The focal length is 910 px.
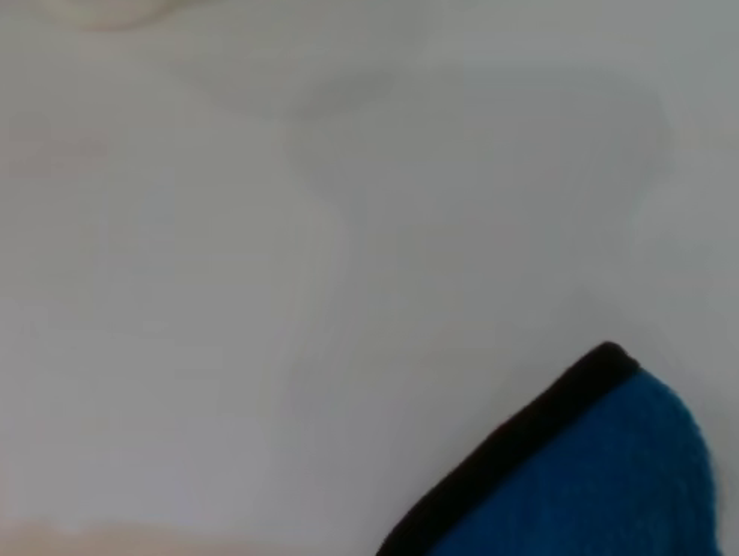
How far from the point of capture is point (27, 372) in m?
0.237

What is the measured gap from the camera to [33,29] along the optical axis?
0.958 ft

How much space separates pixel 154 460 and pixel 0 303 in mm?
64

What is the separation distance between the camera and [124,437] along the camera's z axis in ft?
0.747

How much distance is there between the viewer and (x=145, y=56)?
0.937ft

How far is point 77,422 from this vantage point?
0.757 feet

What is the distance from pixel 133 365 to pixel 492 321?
9.4 centimetres

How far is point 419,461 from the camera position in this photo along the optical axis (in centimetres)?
22.3

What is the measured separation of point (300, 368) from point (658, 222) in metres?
0.105

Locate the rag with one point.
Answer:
(578, 540)

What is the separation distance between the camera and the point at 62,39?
0.290 metres

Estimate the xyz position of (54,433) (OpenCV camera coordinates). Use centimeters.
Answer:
(-7.9, 3.9, 23.0)

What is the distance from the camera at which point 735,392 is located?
22.6 centimetres

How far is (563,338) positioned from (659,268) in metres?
0.033

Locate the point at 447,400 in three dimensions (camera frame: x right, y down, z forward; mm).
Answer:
(20, 31, 229)
